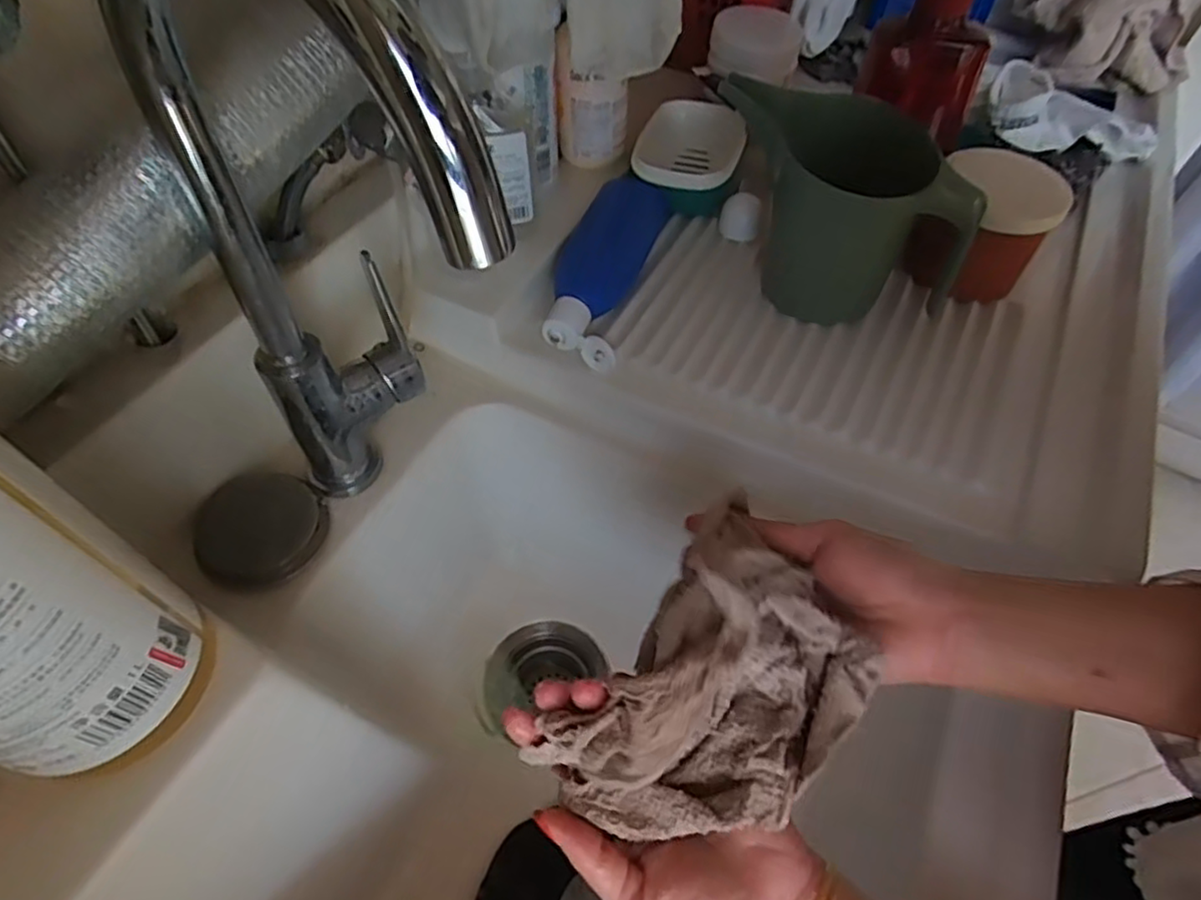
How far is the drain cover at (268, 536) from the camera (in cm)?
44.6
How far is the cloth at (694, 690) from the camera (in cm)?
30.4
